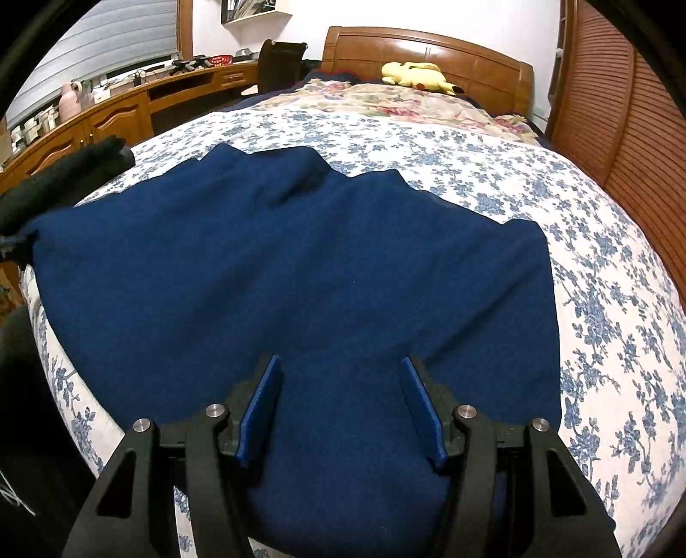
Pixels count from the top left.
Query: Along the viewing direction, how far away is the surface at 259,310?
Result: 0.155m.
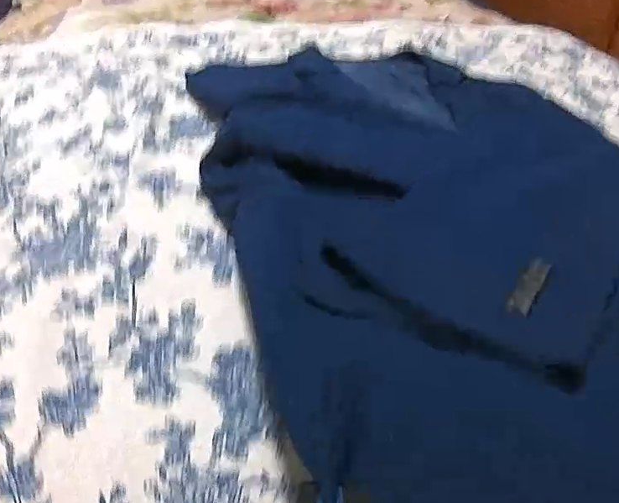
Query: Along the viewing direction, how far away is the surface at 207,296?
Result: 0.240m.
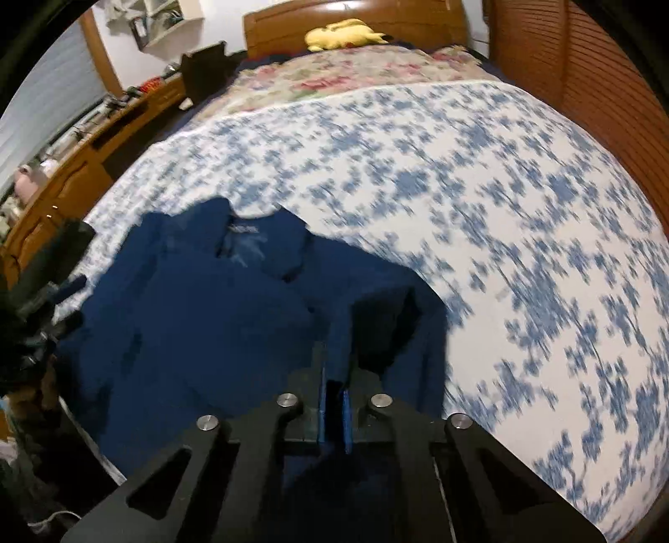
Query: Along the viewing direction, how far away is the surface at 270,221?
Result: 0.274m.
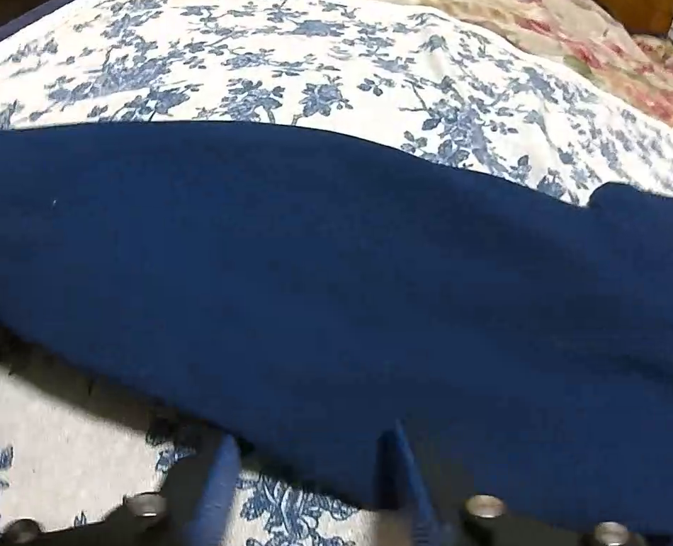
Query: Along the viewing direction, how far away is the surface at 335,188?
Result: 0.139m.
